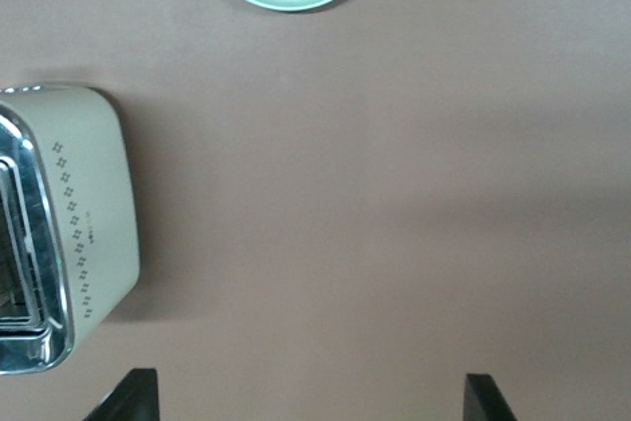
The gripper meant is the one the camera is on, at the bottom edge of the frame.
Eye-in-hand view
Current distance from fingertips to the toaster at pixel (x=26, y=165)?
Roughly 14.5 inches.
